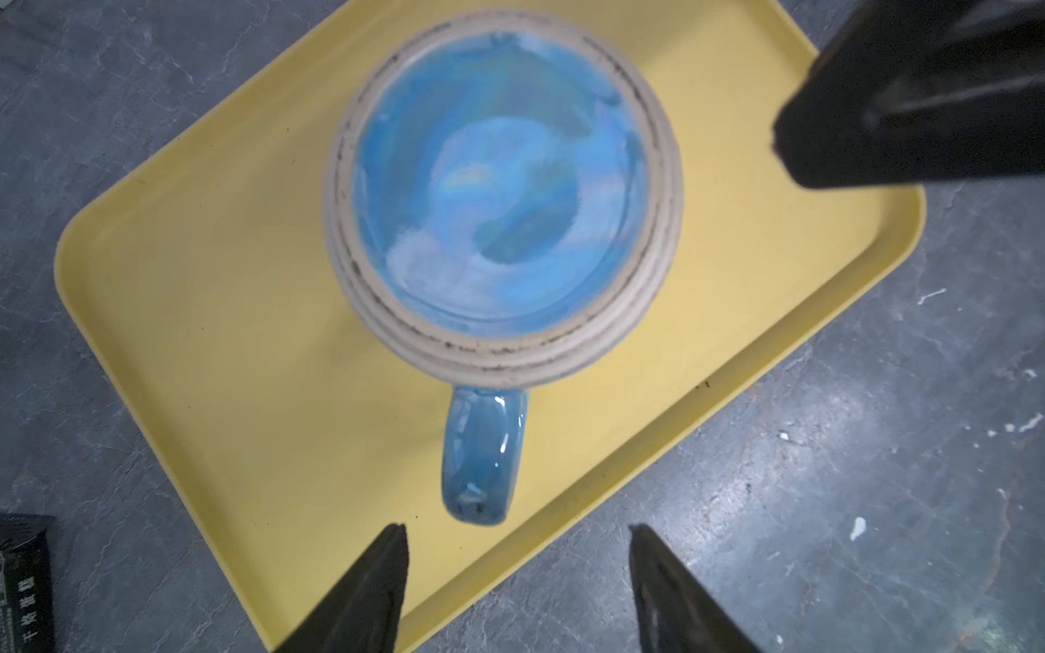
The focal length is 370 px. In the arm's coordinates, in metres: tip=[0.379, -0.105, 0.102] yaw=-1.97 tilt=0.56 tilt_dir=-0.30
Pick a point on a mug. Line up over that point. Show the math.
Mug: pixel (502, 207)
Going straight down, the gripper lands at: (525, 457)
Offset right in the image: about -0.002 m
Offset up in the image: about 0.076 m
Image right, in the arm's axes = (cos(yaw), sin(yaw)) = (cos(-1.97), sin(-1.97)) = (-0.389, -0.921)
Image up, in the arm's axes = (-sin(yaw), cos(yaw)) = (0.921, -0.389)
Move = offset right * image right + offset up * image up = -0.002 * (-0.389, -0.921) + 0.076 * (0.921, -0.389) = (0.071, -0.028) m
Goal = tip + move = (0.379, -0.105) + (0.071, -0.028) = (0.450, -0.133) m
Length of the move = sqrt(0.071^2 + (-0.028)^2) = 0.076 m
Lined up to begin with (within 0.02 m)? 0.076 >= 0.02, so no
